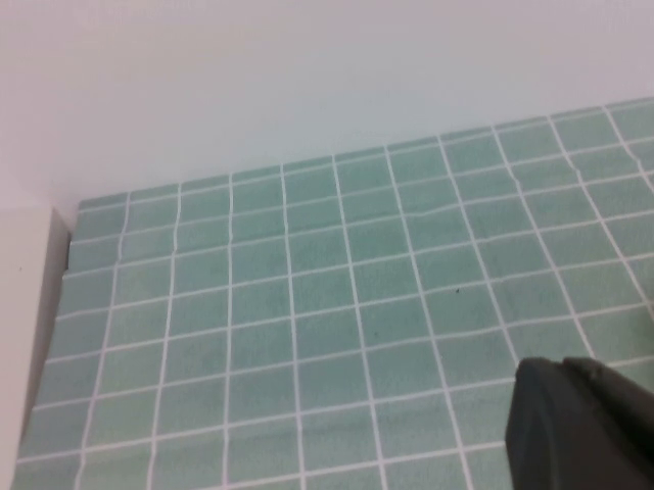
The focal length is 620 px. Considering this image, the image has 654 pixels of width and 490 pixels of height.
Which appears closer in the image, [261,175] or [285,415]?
[285,415]

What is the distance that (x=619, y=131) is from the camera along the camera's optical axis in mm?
595

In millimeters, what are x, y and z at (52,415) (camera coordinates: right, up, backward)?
(-217, -132, -508)

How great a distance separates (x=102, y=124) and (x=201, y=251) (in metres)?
0.152

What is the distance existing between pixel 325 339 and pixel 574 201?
252mm

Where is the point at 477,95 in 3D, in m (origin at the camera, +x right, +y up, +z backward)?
(0.154, 0.155, -0.607)

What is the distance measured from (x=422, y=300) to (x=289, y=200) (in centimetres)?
19.4

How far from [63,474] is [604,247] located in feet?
1.500

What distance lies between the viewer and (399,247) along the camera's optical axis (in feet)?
1.824

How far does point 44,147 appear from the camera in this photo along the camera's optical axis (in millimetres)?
607

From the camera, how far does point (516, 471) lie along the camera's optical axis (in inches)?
4.30

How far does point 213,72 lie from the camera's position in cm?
56.3

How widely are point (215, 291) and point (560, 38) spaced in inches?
15.41

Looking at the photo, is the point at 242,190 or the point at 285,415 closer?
the point at 285,415

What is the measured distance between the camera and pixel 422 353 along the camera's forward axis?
0.475 m

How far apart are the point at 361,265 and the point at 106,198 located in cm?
30.3

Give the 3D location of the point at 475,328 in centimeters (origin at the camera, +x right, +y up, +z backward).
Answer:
(12.0, -5.8, -48.0)

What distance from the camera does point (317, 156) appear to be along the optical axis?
2.128 ft

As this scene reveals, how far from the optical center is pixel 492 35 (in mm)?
561

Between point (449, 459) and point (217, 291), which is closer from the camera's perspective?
point (449, 459)

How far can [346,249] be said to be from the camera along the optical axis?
569mm
